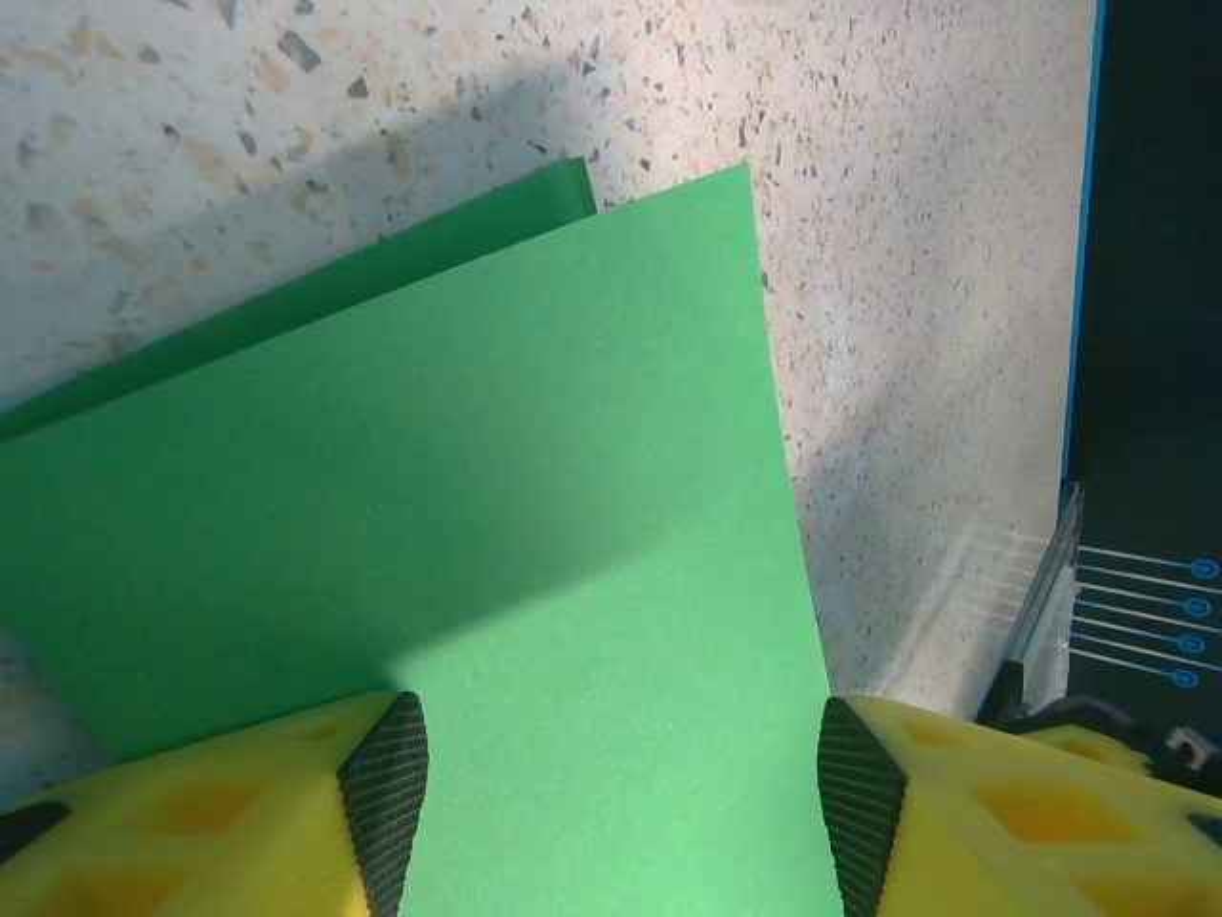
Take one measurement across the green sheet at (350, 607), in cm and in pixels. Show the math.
True span ≈ 10.9 cm
Edges: (35, 657), (799, 538)
Span in the image = sqrt((799 - 35)^2 + (657 - 538)^2) = 773 px
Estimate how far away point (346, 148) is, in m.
0.09
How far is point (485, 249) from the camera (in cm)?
10.4
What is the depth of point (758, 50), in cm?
15.7
